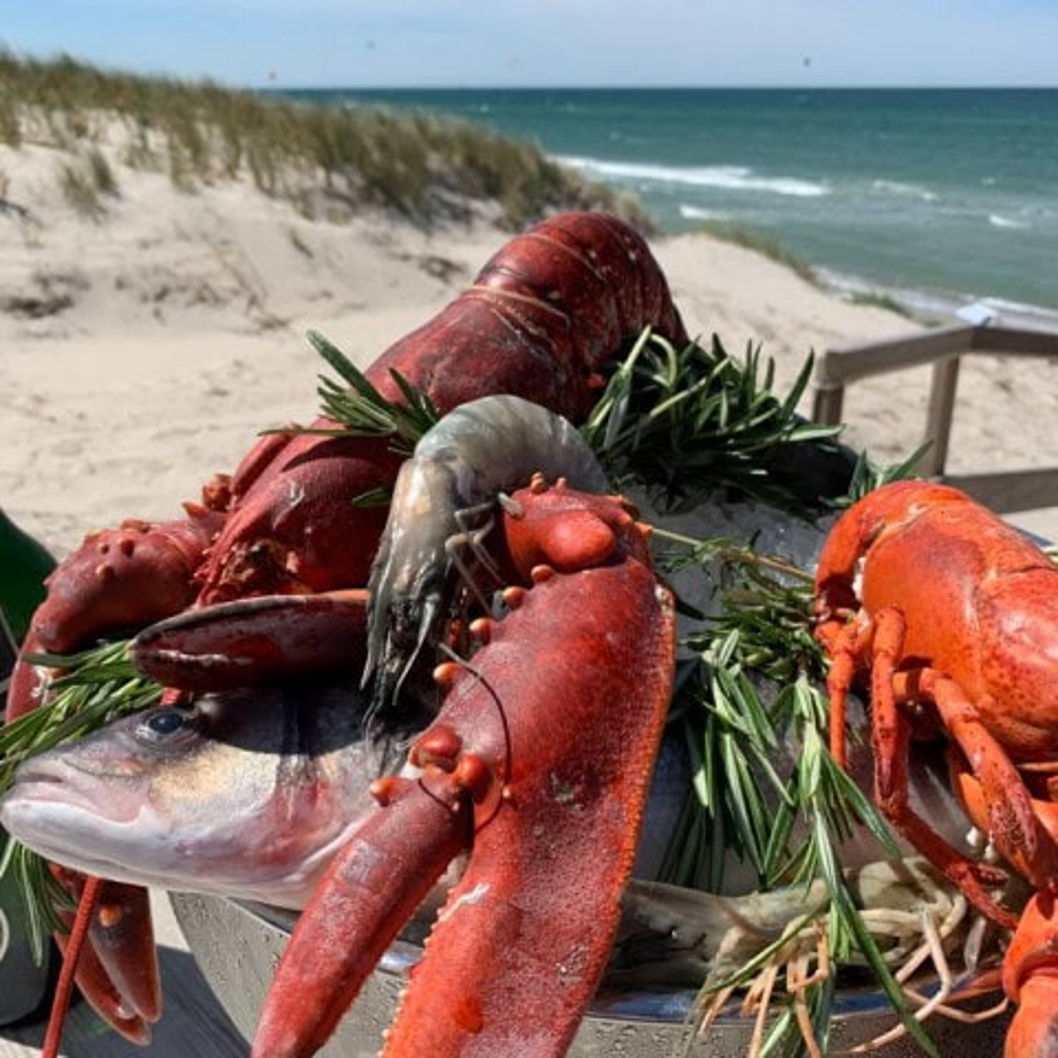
Input: I want to know how far the red lobster at column 316, row 479 is from the camera.
Output: 623 mm
